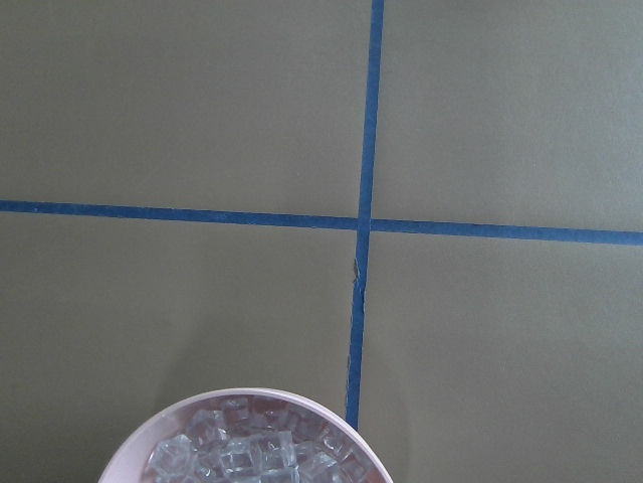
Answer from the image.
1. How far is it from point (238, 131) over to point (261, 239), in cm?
My estimate is 9.6 centimetres.
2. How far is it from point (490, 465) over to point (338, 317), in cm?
My estimate is 16.0 centimetres.
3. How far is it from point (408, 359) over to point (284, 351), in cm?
My estimate is 9.9 centimetres.
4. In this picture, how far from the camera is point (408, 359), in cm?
36.7 centimetres or so.
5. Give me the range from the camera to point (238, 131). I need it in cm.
It's about 40.0 centimetres away.
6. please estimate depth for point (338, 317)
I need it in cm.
Point (338, 317) sits about 37.6 centimetres away.
